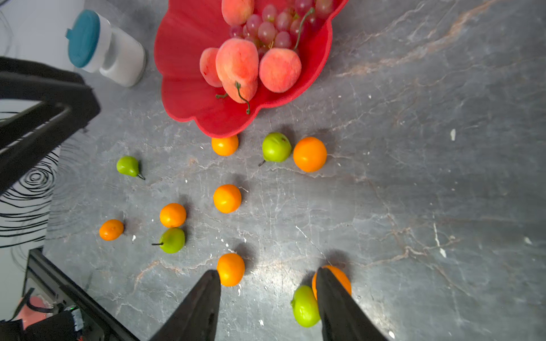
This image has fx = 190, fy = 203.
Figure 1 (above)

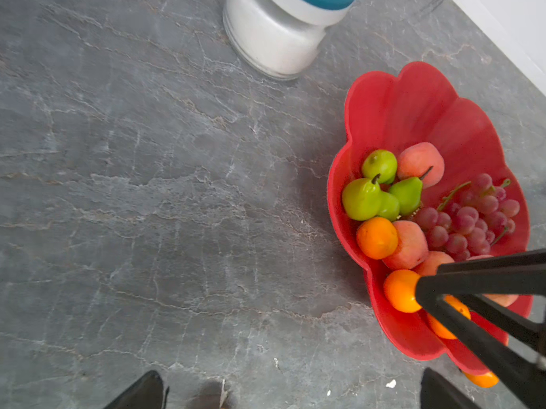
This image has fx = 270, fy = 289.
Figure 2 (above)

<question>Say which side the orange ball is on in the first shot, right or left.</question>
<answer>Left</answer>
